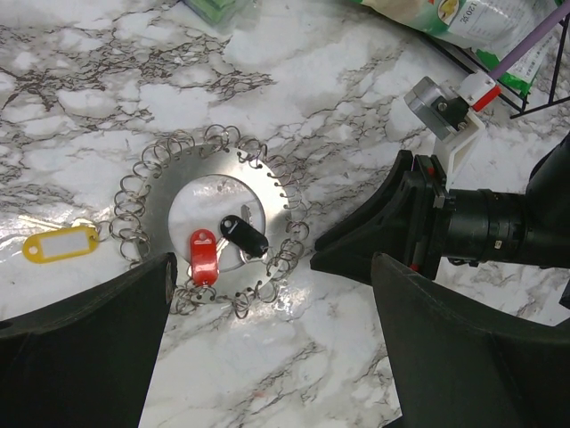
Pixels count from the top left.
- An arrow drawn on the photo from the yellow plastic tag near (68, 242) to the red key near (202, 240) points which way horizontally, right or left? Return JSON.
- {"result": "right"}
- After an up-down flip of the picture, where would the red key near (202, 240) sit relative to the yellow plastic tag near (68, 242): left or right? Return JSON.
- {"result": "right"}
